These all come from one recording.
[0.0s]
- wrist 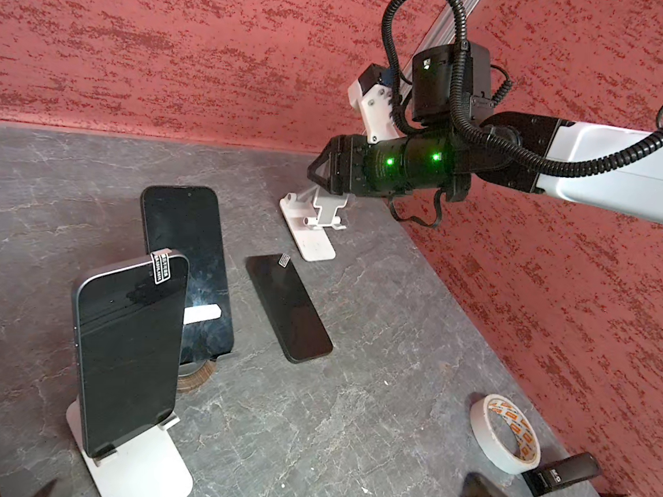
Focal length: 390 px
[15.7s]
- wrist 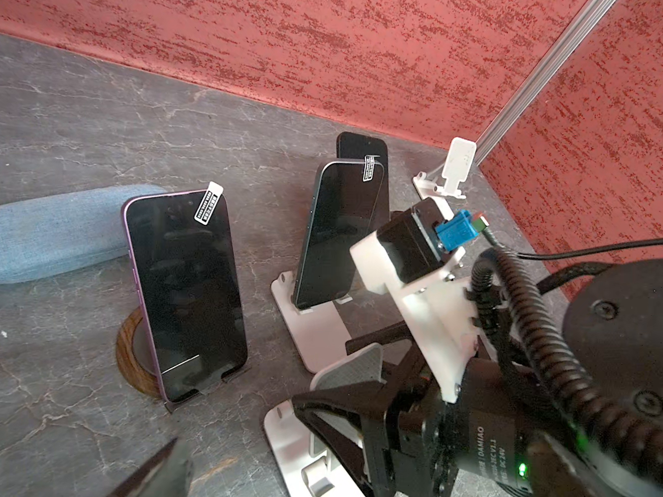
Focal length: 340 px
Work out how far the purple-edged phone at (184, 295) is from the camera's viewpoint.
25.9 centimetres

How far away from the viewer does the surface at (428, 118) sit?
80.4 centimetres

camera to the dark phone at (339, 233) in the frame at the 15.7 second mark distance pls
32.2 centimetres

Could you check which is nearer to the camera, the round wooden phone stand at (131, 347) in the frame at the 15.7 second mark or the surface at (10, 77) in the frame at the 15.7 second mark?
the round wooden phone stand at (131, 347) in the frame at the 15.7 second mark

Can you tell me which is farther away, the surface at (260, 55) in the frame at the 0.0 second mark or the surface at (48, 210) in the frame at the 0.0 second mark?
the surface at (260, 55) in the frame at the 0.0 second mark

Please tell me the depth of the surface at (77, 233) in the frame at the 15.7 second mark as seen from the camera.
31.9 centimetres

